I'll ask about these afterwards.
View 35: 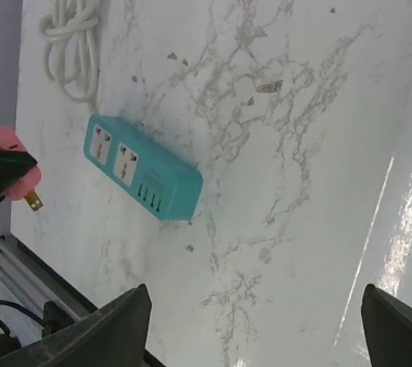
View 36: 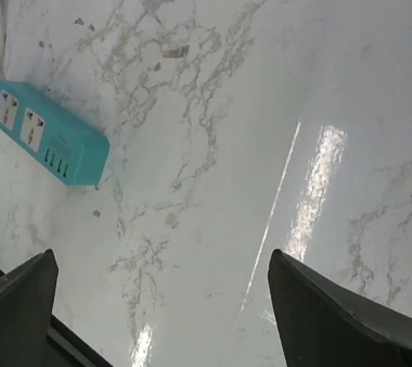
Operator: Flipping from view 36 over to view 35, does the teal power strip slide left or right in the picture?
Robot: Right.
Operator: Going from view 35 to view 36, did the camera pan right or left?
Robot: Right.
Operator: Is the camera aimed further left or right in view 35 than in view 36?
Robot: Left.
